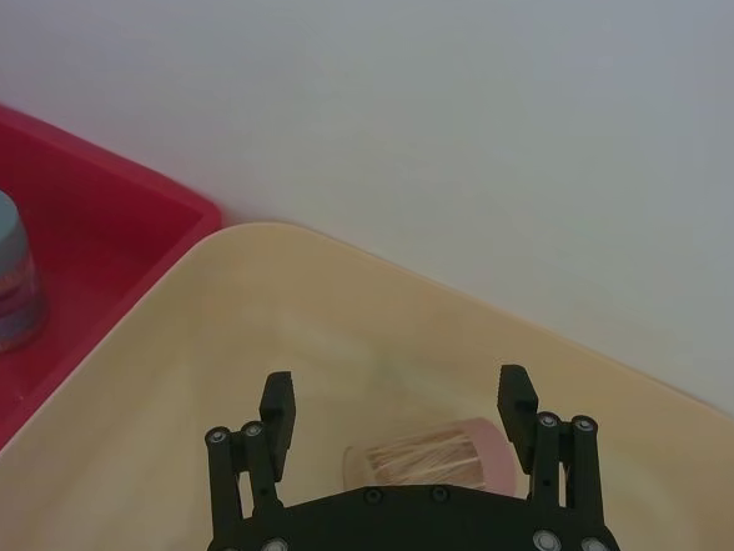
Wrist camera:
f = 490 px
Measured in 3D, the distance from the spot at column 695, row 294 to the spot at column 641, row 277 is 1 inch.
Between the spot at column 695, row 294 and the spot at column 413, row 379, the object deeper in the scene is the spot at column 413, row 379.
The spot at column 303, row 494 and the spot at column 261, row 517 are 6 inches apart.
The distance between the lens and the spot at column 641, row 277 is 9 inches.
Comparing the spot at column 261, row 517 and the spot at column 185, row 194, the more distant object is the spot at column 185, row 194.
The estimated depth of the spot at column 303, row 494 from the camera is 10 inches.
